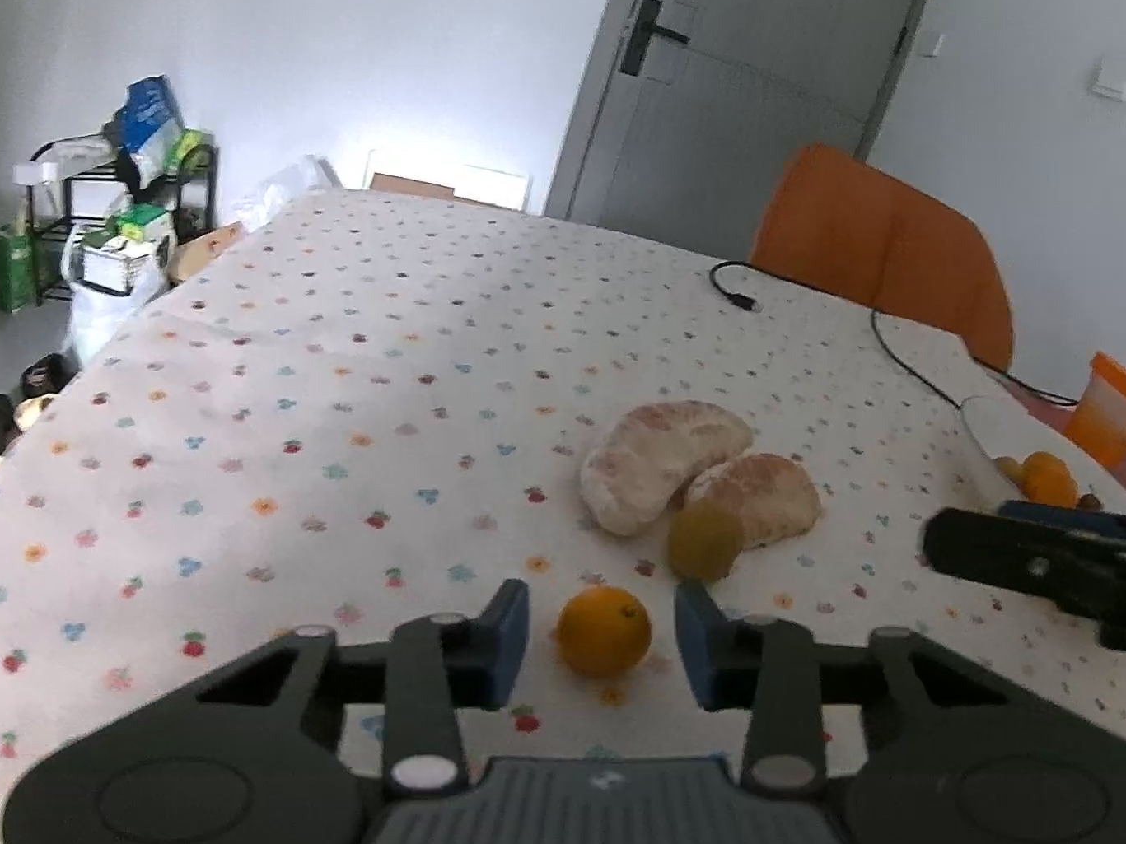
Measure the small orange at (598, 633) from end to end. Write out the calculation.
True size ≈ 2.5 cm
Edges: (559, 647), (648, 616)
Apparent size = √((648 − 559)² + (647 − 616)²) = 94 px
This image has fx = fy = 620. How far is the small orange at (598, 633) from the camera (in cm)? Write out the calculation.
Distance = focal length × true size / apparent size = 620 × 2.5 / 94 = 16.5 cm
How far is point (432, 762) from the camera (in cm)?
6.1
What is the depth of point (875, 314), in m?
0.558
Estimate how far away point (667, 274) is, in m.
0.482
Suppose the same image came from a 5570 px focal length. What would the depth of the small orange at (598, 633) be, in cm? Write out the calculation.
Distance = focal length × true size / apparent size = 5570 × 2.5 / 94 = 148.1 cm
